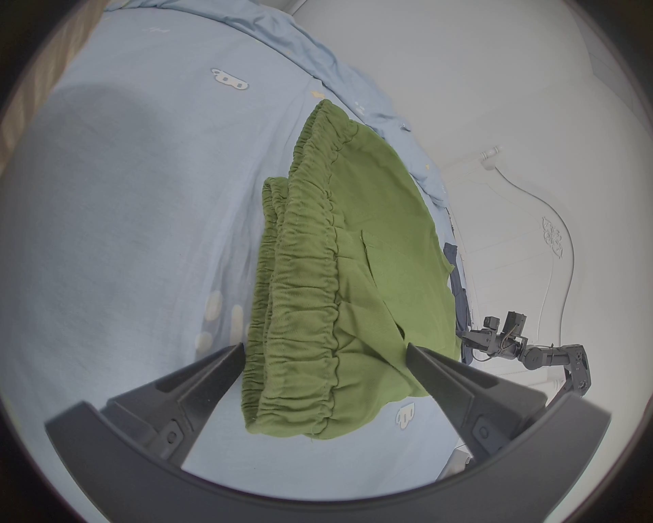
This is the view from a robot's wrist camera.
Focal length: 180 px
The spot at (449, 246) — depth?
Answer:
59.1 cm.
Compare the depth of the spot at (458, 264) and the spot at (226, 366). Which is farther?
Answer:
The spot at (458, 264).
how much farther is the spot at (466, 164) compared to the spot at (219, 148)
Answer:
85.9 cm.
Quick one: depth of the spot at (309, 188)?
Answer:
8.7 cm.
